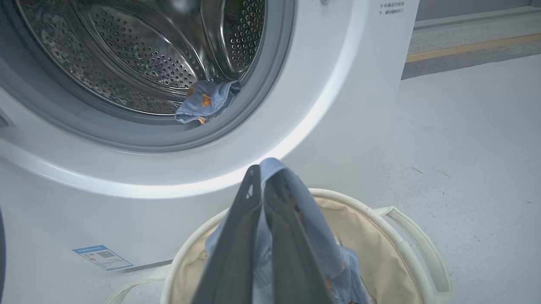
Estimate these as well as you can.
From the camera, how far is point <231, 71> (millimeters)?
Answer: Roughly 590mm.
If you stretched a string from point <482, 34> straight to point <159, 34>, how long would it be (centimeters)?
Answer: Roughly 157.8cm.
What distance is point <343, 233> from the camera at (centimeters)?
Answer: Roughly 36.7cm.
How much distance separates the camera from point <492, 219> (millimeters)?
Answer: Roughly 475mm.
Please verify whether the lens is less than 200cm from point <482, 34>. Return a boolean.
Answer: True
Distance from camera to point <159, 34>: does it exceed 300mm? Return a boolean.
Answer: True
